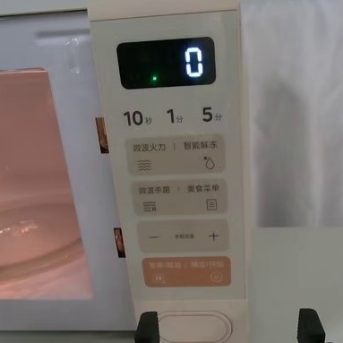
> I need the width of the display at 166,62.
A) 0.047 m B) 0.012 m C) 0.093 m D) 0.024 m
D
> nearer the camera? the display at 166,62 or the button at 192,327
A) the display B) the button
A
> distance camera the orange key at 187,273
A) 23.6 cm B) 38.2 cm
A
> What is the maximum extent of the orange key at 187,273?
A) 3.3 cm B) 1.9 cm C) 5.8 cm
C
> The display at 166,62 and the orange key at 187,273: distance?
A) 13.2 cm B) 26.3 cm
A
